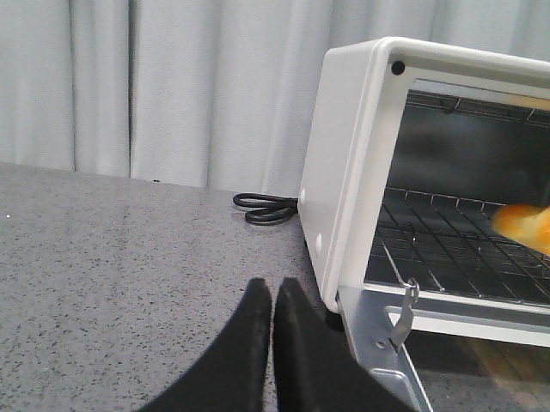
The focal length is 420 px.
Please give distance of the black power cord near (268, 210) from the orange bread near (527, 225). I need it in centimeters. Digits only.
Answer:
29.2
